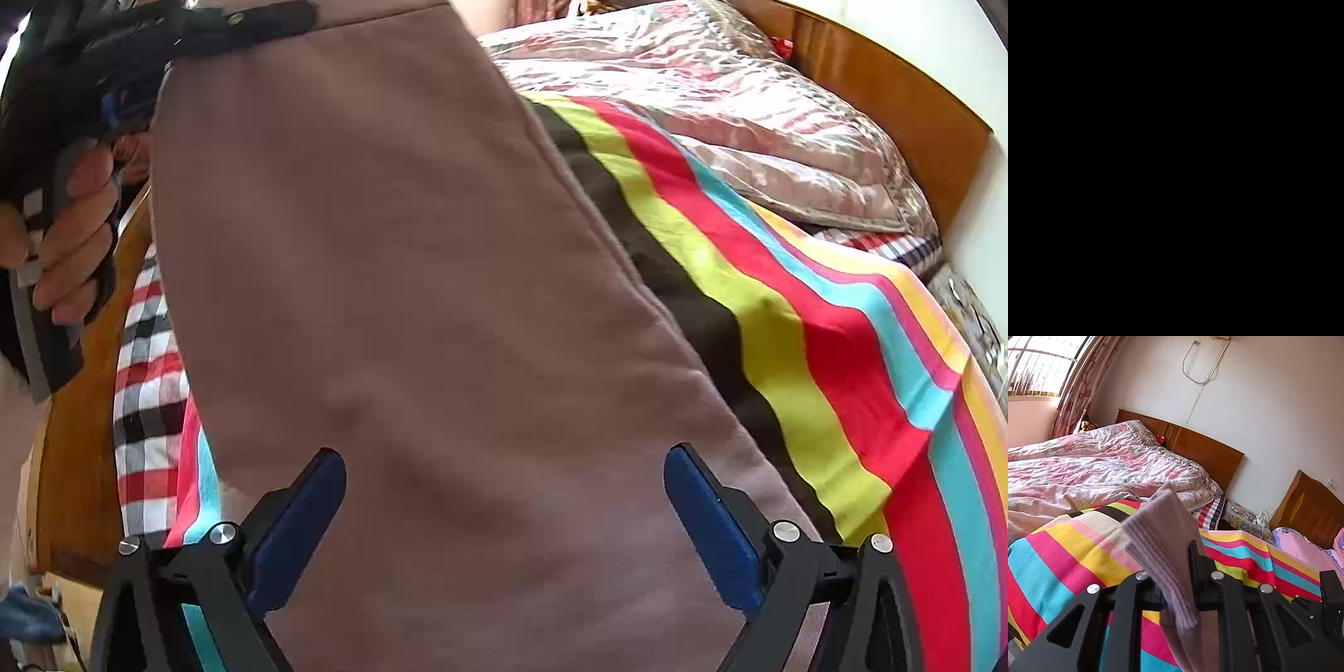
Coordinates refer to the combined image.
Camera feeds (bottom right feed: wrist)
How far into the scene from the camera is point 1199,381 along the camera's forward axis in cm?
133.9

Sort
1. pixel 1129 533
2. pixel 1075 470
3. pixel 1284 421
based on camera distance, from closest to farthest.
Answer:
pixel 1129 533, pixel 1075 470, pixel 1284 421

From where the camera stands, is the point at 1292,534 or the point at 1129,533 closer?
the point at 1129,533

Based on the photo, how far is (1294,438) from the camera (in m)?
1.22

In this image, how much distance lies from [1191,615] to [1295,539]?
1.41 m

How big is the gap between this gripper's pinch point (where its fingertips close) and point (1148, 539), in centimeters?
6.1

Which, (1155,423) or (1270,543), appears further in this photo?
(1155,423)

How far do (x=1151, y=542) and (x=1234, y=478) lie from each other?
1.65 metres

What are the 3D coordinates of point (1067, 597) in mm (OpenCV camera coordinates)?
(-137, 116, 139)

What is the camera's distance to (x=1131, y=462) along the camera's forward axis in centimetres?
125.3

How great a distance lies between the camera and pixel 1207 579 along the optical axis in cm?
7.9

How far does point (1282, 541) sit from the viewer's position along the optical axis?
1.15 metres

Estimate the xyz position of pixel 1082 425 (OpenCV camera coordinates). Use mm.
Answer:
(-996, -829, 1341)

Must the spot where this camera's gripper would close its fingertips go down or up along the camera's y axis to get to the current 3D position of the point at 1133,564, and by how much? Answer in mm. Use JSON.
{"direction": "down", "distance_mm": 61}

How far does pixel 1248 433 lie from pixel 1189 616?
5.529 ft

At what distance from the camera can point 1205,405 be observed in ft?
4.65

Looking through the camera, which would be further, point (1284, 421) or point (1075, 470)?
point (1284, 421)

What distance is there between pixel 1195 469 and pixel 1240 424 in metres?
0.69

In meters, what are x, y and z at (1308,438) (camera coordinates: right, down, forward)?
(1.413, -0.710, 1.157)

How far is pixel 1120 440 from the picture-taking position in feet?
4.34

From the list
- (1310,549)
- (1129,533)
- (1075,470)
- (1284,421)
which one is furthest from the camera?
(1284,421)

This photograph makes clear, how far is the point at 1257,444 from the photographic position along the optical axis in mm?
1386

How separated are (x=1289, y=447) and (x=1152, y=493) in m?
1.47

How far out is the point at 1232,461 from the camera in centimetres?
148.0

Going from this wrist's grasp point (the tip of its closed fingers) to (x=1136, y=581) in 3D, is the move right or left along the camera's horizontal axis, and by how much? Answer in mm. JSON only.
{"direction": "left", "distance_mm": 25}

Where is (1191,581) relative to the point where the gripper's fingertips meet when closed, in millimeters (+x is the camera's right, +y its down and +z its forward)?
(5, 6, -50)

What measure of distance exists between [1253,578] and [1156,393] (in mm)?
1916
